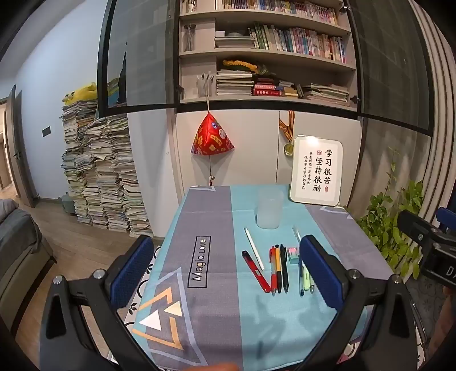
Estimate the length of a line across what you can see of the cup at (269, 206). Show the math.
Actual span ≈ 6.8 cm
Edge pixels: (256, 205), (282, 208)
Span in the image = √((282 − 256)² + (208 − 205)²) = 26 px
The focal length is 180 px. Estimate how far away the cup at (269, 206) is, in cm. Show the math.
Depth = focal length × actual span ÷ span in the image = 180 × 6.8 ÷ 26 = 47.1 cm
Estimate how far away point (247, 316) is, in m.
0.24
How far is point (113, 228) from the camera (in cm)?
117.5
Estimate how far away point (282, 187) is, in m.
0.69
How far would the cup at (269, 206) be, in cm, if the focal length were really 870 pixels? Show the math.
Depth = focal length × actual span ÷ span in the image = 870 × 6.8 ÷ 26 = 227.5 cm
